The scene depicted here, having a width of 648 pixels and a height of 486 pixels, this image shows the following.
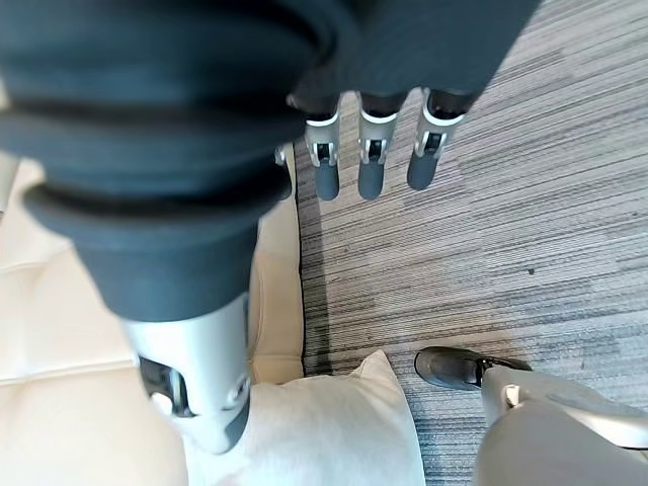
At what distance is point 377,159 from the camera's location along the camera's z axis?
0.168 metres

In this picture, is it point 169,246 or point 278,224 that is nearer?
point 169,246

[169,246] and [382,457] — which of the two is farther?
[382,457]

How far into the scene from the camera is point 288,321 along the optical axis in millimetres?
633

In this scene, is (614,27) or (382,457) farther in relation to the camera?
(614,27)

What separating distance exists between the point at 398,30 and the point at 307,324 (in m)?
0.716

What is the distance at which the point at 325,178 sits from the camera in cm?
17.0

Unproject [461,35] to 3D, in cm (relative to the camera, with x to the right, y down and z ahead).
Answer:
(2.8, -4.1, 6.0)

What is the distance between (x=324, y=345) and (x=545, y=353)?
0.402m

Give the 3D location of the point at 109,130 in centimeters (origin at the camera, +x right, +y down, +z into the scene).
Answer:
(-2.5, -1.6, 4.0)

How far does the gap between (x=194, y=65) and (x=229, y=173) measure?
0.051 feet

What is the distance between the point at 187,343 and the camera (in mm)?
62

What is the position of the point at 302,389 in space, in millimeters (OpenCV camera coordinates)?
(-11, 171, 422)

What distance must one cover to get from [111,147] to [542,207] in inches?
28.10

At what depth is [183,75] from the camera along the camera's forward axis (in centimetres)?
4.1

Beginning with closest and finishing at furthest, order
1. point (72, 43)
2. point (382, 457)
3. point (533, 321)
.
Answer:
point (72, 43) < point (382, 457) < point (533, 321)

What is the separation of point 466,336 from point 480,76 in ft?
1.979

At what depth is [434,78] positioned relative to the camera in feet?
0.229

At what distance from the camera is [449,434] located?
22.37 inches

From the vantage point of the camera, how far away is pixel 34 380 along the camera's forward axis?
0.505m

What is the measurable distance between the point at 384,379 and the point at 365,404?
0.109 m

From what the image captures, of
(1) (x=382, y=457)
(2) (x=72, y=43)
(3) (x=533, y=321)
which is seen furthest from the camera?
(3) (x=533, y=321)

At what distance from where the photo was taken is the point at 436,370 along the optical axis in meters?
0.578
